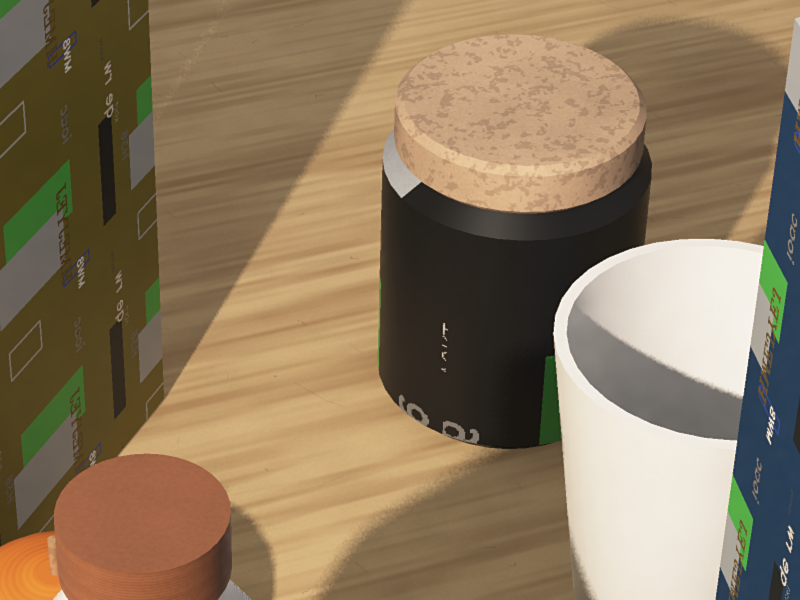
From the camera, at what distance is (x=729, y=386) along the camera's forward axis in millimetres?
661

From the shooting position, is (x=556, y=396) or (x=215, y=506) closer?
(x=215, y=506)

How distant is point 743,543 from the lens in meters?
0.578

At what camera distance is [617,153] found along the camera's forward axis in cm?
67.6

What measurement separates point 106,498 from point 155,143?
401mm

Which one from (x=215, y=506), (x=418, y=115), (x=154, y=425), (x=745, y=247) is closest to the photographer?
(x=215, y=506)

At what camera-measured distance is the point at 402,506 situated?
70.8cm

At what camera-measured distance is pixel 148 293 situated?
0.710m

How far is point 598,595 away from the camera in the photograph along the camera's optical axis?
63.9 cm

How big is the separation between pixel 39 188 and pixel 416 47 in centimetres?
27.9

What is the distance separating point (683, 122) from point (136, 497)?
1.444ft

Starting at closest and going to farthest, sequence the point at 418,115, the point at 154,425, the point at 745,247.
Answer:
1. the point at 745,247
2. the point at 418,115
3. the point at 154,425

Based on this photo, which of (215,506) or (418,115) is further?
(418,115)

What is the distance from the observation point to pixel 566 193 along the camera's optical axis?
672 millimetres

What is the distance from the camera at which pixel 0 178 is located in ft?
2.009

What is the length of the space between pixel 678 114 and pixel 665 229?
64 mm

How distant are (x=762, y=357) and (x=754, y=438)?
0.021 meters

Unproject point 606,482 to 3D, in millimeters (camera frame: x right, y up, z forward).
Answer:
(48, -42, 608)

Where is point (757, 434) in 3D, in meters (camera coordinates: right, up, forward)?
(0.076, -0.029, 0.560)

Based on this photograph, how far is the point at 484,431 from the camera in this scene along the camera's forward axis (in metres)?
0.716

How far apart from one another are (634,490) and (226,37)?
33.7 cm

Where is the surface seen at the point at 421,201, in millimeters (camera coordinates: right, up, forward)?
(6, 26, 685)

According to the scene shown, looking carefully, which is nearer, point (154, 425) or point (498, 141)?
point (498, 141)
